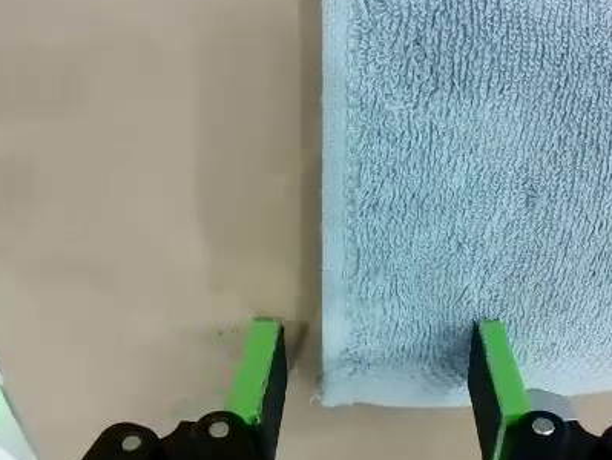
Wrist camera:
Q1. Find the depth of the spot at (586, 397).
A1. That's 16.1 cm.

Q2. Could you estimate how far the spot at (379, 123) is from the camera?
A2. About 12.4 cm from the camera.

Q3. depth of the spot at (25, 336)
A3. Estimated at 15.9 cm.

